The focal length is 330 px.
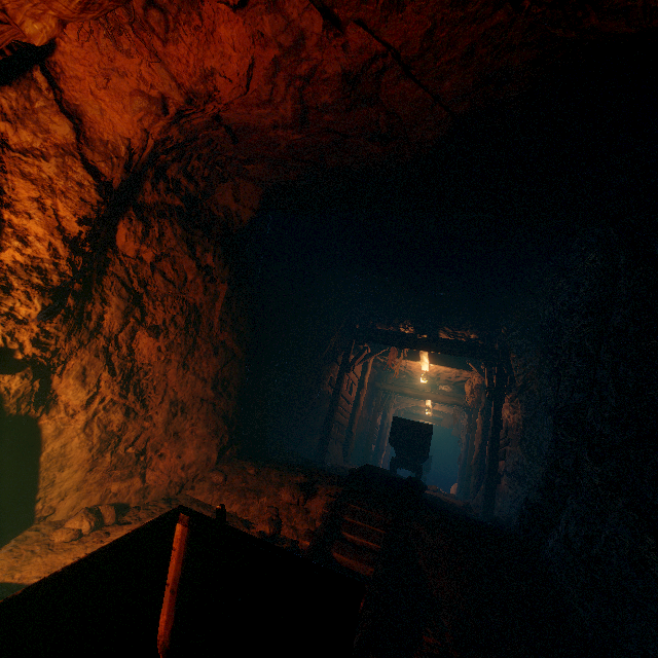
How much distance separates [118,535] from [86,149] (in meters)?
3.81

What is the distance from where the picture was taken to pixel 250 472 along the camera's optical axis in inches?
184

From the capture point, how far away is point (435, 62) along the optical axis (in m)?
2.19

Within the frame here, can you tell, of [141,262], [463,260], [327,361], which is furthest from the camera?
[327,361]

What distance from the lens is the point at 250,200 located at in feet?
15.1

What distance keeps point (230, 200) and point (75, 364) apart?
274 centimetres

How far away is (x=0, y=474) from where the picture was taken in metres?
3.12

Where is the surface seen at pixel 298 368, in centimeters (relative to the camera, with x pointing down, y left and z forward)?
(102, 78, 844)

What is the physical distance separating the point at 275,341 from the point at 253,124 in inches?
160

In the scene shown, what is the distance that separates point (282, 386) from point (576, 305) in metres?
5.87

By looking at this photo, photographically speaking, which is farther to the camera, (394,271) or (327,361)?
(327,361)

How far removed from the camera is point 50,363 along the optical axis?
10.2ft

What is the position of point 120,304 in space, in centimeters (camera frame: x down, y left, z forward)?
(-27, 233, 368)

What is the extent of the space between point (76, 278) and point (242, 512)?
131 inches

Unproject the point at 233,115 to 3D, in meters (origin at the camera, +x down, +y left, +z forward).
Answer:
(-2.01, 0.90, 3.10)

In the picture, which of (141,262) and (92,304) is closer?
(92,304)

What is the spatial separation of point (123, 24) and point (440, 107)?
2.35m

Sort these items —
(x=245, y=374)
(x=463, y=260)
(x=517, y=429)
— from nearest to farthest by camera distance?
(x=245, y=374), (x=463, y=260), (x=517, y=429)

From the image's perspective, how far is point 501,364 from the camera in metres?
8.51

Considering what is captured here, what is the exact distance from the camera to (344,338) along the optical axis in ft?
32.8

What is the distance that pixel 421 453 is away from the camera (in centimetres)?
827

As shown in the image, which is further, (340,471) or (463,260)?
(340,471)

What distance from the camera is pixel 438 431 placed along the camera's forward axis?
30422 millimetres
